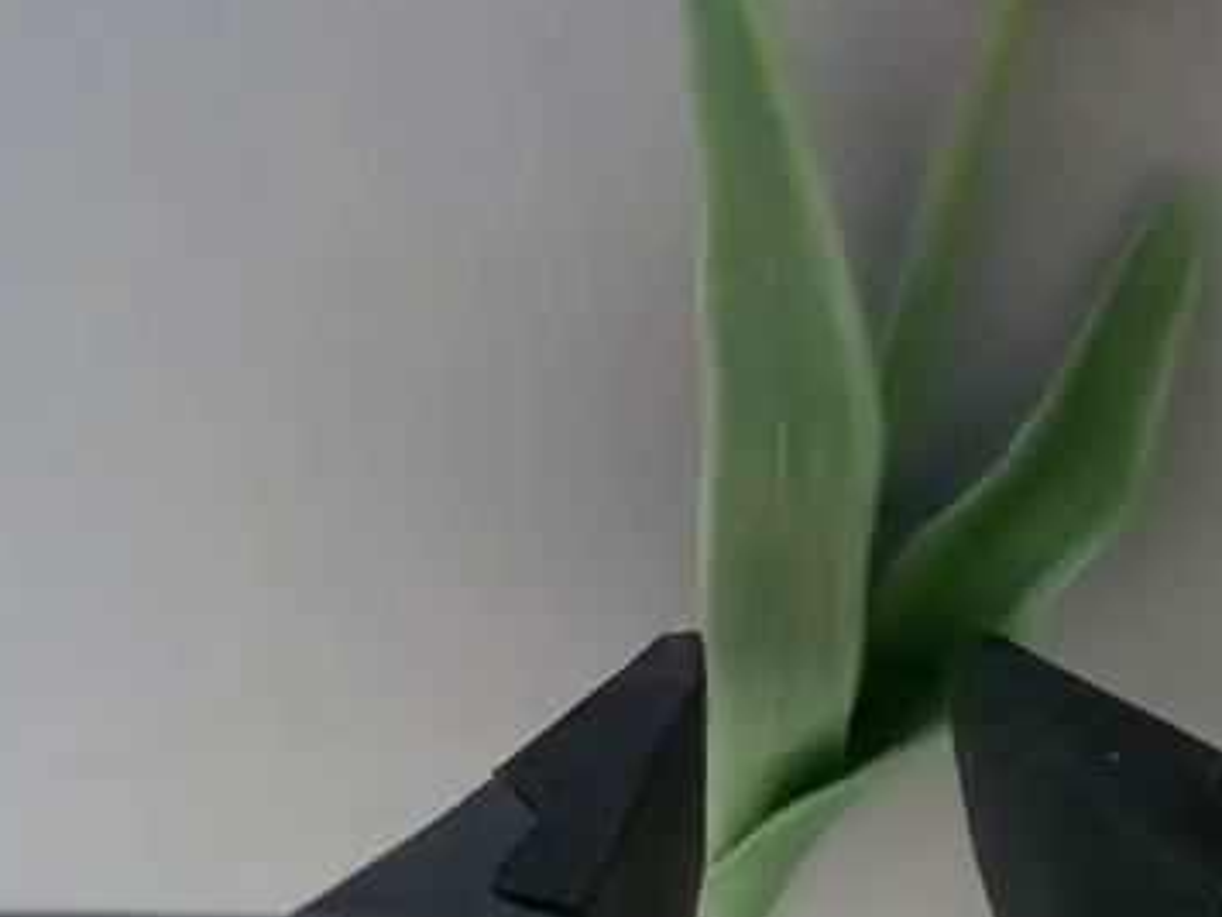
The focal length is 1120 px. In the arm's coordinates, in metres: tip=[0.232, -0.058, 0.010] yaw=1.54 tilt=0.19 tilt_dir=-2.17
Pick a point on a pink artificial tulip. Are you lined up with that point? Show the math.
Pink artificial tulip: pixel (818, 544)
Going straight down, the gripper lands at: (851, 671)
Error right in the picture ≈ -0.003 m
Error up in the picture ≈ 0.014 m
Picture right, in the arm's axes = (cos(yaw), sin(yaw)) = (cos(1.54), sin(1.54)) = (0.031, 1.000)
Picture up, in the arm's axes = (-sin(yaw), cos(yaw)) = (-1.000, 0.031)
Move = error right * picture right + error up * picture up = -0.003 * (0.031, 1.000) + 0.014 * (-1.000, 0.031) = (-0.014, -0.003) m
New position = tip + move = (0.232, -0.058) + (-0.014, -0.003) = (0.218, -0.061) m
Length of the move = sqrt((-0.014)^2 + (-0.003)^2) = 0.014 m
Lined up (within 0.02 m)? 0.014 < 0.02, so yes
